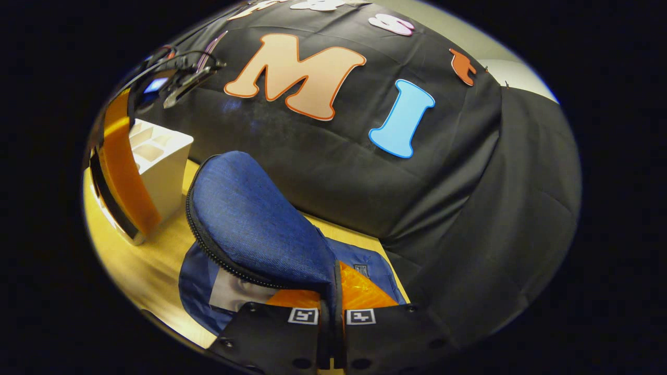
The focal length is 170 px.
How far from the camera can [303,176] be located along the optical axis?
1.674 feet

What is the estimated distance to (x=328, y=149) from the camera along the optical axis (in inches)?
18.98

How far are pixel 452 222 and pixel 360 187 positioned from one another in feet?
1.680

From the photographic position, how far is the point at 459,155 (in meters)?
0.525

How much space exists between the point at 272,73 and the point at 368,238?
0.721 metres

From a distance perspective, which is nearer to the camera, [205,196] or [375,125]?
[205,196]

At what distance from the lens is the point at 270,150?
469 millimetres

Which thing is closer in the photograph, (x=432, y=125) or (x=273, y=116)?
(x=273, y=116)

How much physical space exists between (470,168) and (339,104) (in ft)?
2.045

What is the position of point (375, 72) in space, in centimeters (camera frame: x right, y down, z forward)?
(13.4, -43.7, 39.4)

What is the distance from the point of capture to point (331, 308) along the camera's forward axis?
0.075 metres

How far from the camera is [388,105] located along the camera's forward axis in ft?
1.454

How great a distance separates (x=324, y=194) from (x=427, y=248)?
566 mm

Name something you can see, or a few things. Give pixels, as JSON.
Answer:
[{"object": "book", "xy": [229, 291]}]

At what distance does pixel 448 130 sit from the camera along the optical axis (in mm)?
487

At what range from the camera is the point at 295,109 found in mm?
421

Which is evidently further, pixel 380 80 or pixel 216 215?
pixel 380 80

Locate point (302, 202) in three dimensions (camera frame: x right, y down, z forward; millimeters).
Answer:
(-106, 41, 552)
